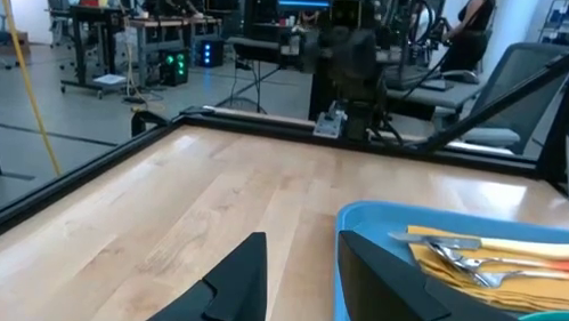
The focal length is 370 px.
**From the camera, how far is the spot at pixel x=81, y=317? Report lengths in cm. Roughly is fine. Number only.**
29

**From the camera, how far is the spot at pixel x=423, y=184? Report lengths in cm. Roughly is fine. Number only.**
64

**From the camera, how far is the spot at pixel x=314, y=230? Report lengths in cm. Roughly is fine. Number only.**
46

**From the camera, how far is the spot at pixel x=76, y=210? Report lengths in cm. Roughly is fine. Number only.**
44

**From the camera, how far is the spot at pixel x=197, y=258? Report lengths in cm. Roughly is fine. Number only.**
38

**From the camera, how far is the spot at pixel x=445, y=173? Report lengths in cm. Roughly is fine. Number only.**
71

